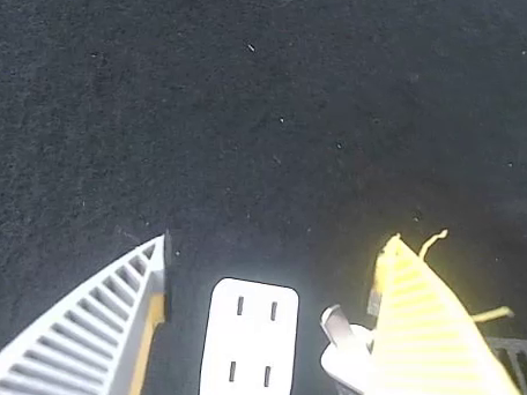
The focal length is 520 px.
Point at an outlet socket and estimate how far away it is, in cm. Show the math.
Location: (249, 359)
Edges: (201, 362), (292, 375)
Apparent size = sqrt((292 - 201)^2 + (375 - 362)^2) = 92 px
Actual size ≈ 3.1 cm
Depth = focal length * actual size / apparent size = 520 * 3.1 / 92 = 17.5 cm
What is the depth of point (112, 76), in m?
0.24
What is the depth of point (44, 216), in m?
0.20
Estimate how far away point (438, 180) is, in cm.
23.8
